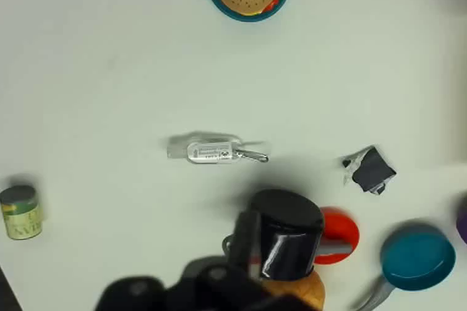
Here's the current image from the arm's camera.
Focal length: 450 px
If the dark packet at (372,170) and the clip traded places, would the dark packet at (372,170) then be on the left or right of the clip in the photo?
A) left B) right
A
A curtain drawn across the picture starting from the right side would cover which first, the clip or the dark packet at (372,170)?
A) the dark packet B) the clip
A
